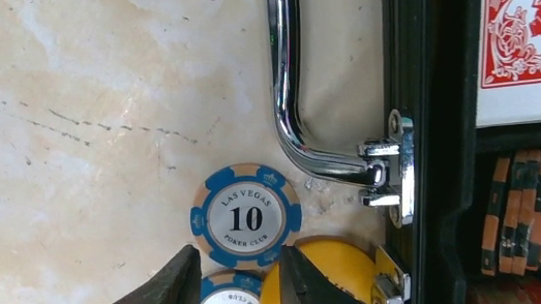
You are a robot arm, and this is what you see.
Only counting the approach direction, the chip near (245, 213) is forward of the fingertip plane by seventeen millimetres.
Lining my fingers up with the chip near (245, 213) takes a sideways move of one millimetre right.
